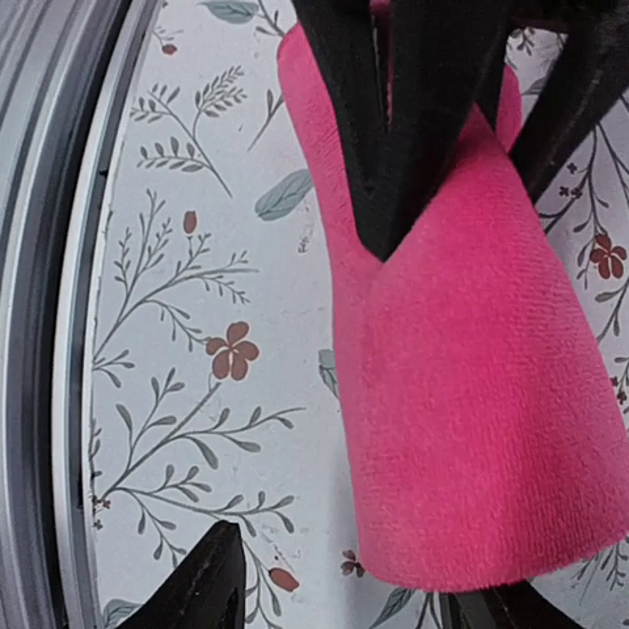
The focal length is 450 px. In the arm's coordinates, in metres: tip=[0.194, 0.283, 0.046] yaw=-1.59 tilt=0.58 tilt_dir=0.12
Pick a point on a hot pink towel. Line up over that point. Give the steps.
Hot pink towel: pixel (494, 472)
Spot straight below the gripper: (352, 494)
Error right in the picture ≈ 0.028 m
Error up in the picture ≈ 0.023 m
Picture right, in the arm's axes = (cos(yaw), sin(yaw)) = (cos(-1.59), sin(-1.59)) = (-0.019, -1.000)
Picture up, in the arm's axes = (-sin(yaw), cos(yaw)) = (1.000, -0.019)
Move = error right * picture right + error up * picture up = 0.028 * (-0.019, -1.000) + 0.023 * (1.000, -0.019) = (0.022, -0.028) m
Goal = tip + move = (0.194, 0.283) + (0.022, -0.028) = (0.216, 0.255) m
Length of the move = sqrt(0.022^2 + (-0.028)^2) = 0.036 m
Lined up before the move (within 0.02 m)? 0.036 >= 0.02, so no
